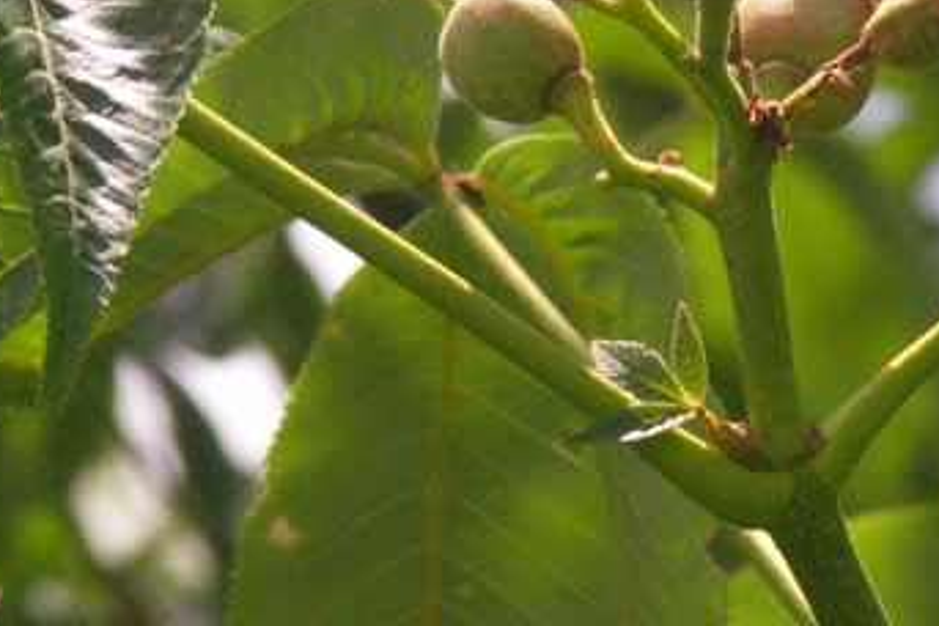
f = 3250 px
estimated 3D distance, the thick green stem at pixel x=487, y=319 to the spot at x=12, y=267 (inches) = 2.6
the thick green stem at pixel x=487, y=319 z-depth (inches) = 16.9
the spot at x=212, y=210 camera distance (inches) = 19.1
